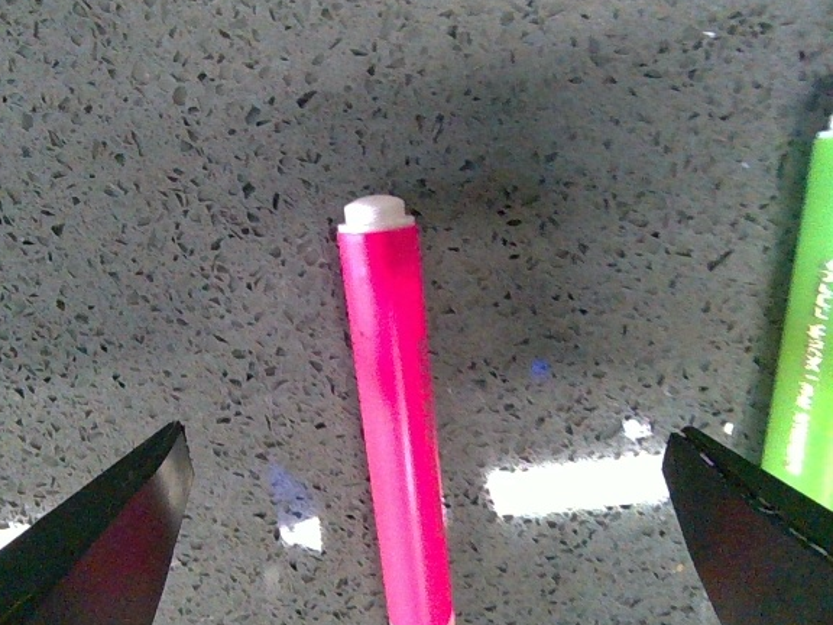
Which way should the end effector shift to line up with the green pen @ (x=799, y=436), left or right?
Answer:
Right.
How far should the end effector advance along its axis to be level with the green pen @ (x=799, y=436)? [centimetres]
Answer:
1.5 cm.
